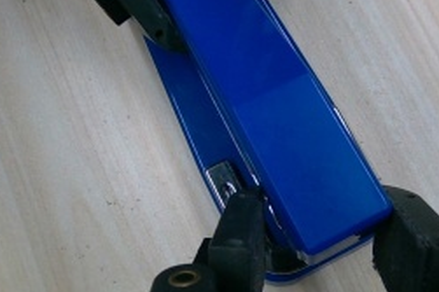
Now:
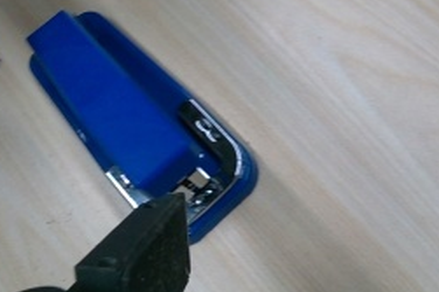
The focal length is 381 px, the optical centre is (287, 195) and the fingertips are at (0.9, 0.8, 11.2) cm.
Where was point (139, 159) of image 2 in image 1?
[313, 214]
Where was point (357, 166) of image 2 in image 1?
out of view
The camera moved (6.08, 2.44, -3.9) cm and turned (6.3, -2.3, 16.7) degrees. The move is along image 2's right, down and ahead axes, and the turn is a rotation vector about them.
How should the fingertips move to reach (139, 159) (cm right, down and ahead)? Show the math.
Same point in image 1: (313, 214)
Lens distortion: small
Without the rotation = (313, 214) rotated by (-6.3, 2.3, -16.7) degrees = (339, 245)
Disparity in x = 339 - 139 = 200 px
Pixels from centre = 339 - 287 = 52 px
Depth = (focal length * move right - pixels from centre * move ahead) / disparity = (381 * 6.08 - 52 * (-3.9)) / 200 = (2316.48 - (-202.8)) / 200 = 2519.28 / 200 = 12.6 cm
Right of the camera = (x - centre x) * depth / focal length = (139 - 287) * 12.6 / 381 = -4.9 cm
Down from the camera = (y - centre y) * depth / focal length = (159 - 195) * 12.6 / 381 = -1.2 cm
From the fingertips = (right, down, depth) - fingertips = (-4.9, -1.2, 12.6) - (0.9, 0.8, 11.2) = (-5.8, -2.0, 1.4) cm
If I closed now, would that point be between the fingertips? no
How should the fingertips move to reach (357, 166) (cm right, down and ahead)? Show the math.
Same point in image 1: out of view, so can't triangulate
Estimated depth ≈ 18.1 cm
Right of the camera = (x - centre x) * depth / focal length = (357 - 287) * 18.1 / 381 = 3.3 cm
Down from the camera = (y - centre y) * depth / focal length = (166 - 195) * 18.1 / 381 = -1.4 cm
From the fingertips = (right, down, depth) - fingertips = (3.3, -1.4, 18.1) - (0.9, 0.8, 11.2) = (2.4, -2.2, 6.9) cm
If I closed now, would that point be between the fingertips? no
